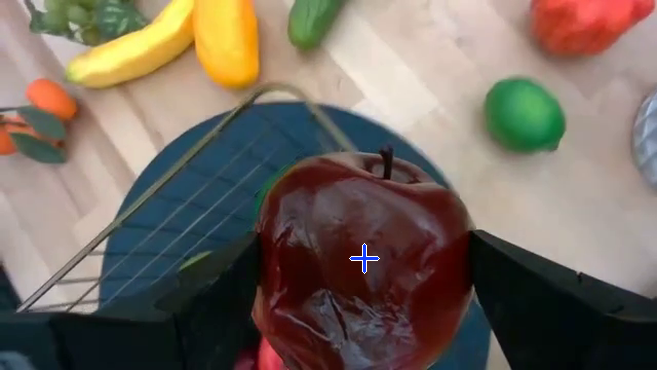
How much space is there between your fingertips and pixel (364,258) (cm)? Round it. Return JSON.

{"answer_cm": 2}

